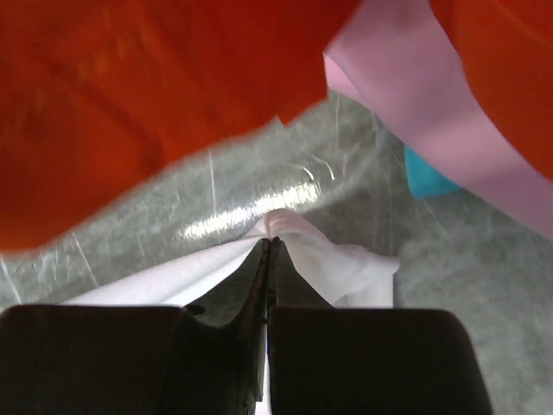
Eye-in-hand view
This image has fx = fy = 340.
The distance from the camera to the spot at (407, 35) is 136 mm.
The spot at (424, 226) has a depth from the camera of 205 mm.
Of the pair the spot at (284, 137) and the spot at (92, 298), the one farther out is the spot at (92, 298).
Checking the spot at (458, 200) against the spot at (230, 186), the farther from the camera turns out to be the spot at (230, 186).
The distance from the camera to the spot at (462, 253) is 200 mm.
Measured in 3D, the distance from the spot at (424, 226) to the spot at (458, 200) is 24 mm.
